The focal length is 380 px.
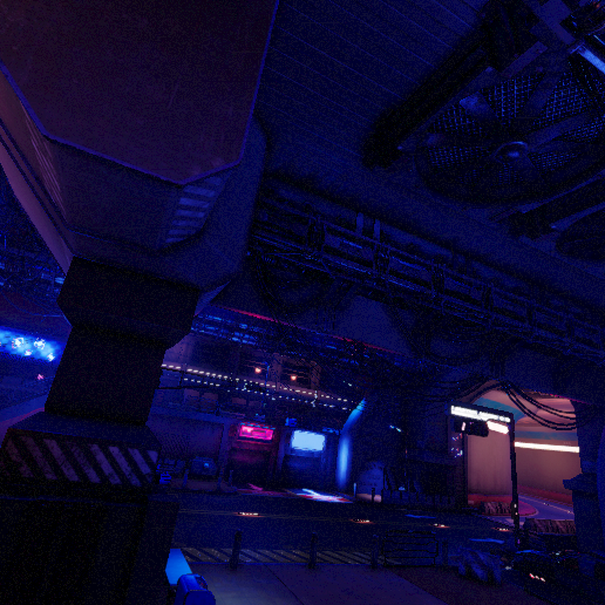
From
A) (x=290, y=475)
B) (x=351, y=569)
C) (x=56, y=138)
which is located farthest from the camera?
(x=290, y=475)

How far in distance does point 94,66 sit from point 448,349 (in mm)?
17426

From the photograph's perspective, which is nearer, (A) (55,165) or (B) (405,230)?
(A) (55,165)

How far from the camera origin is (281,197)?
13.8 metres

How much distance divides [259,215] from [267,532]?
590 inches

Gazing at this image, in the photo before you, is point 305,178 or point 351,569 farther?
point 351,569

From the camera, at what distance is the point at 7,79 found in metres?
4.50

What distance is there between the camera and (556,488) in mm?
63104

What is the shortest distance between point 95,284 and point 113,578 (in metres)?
5.88

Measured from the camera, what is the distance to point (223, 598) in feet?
33.2

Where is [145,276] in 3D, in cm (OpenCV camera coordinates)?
(-383, -66, 904)

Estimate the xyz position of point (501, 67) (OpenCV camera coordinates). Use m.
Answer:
(3.87, -4.60, 7.29)

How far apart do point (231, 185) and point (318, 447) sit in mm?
30835

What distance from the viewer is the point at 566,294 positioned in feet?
63.2

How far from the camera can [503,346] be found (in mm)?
19025

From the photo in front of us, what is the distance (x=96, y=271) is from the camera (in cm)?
857

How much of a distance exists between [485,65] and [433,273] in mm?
7516

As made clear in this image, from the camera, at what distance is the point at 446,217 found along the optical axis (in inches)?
561

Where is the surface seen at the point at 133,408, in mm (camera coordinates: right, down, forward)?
(-3951, 2457, 8712)

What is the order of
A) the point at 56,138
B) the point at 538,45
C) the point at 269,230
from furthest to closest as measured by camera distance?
1. the point at 269,230
2. the point at 538,45
3. the point at 56,138

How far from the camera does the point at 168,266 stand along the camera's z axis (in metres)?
8.33

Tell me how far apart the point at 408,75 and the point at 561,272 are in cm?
1291
